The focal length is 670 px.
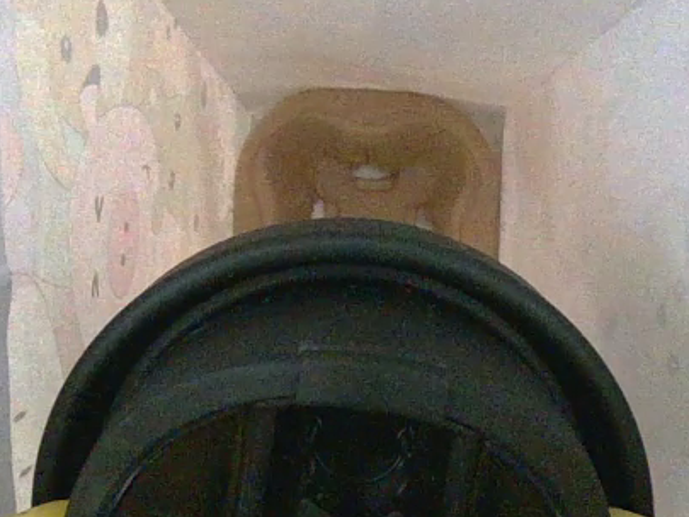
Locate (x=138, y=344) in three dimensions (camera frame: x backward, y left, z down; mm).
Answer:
(-86, 27, 11)

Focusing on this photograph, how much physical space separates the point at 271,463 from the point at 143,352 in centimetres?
2.5

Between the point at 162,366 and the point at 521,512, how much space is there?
1.75 inches

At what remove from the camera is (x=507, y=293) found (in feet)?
0.282

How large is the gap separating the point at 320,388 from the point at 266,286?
20mm

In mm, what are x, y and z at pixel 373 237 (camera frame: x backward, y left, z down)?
(-84, -4, -3)

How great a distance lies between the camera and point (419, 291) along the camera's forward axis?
0.283 feet

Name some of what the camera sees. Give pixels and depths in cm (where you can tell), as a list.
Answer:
- brown pulp carrier (368, 148)
- takeout coffee (339, 456): 7.4 cm

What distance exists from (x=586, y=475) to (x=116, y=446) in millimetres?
51

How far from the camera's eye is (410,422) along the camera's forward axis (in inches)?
2.89

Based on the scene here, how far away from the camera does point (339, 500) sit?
0.074 m

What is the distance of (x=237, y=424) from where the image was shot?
0.073 m

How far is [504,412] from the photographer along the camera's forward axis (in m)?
0.070

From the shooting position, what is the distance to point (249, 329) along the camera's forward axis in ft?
0.257

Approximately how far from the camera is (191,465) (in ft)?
0.240
